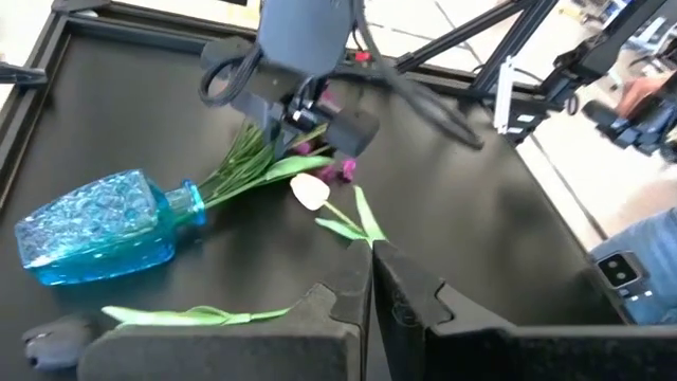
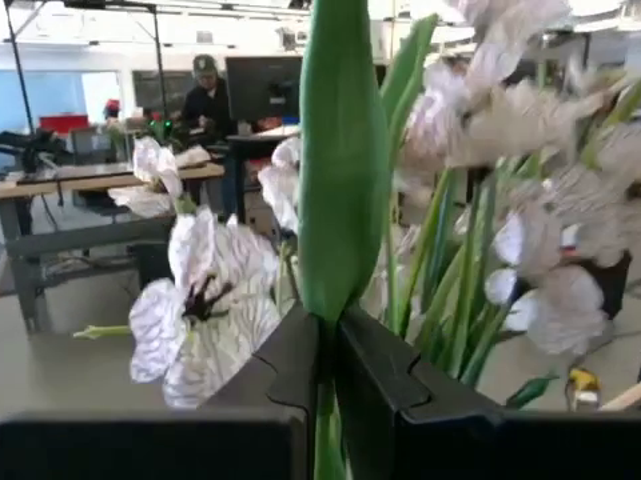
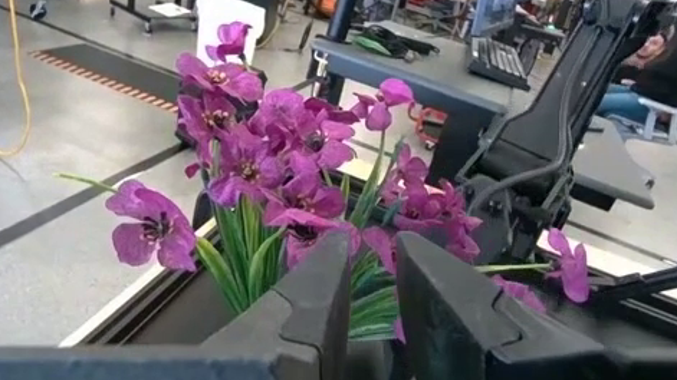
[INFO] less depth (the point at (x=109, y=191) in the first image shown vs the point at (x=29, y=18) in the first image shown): the point at (x=109, y=191) in the first image shown
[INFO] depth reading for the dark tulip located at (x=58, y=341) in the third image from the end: 25.5 centimeters
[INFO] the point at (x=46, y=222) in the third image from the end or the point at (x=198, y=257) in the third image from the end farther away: the point at (x=198, y=257) in the third image from the end
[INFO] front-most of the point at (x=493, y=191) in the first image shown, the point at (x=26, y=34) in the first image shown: the point at (x=26, y=34) in the first image shown
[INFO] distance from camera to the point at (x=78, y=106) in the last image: 258.9 centimeters
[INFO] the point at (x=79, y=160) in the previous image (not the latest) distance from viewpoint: 259.1 centimeters
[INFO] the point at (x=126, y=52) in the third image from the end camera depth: 47.3 centimeters
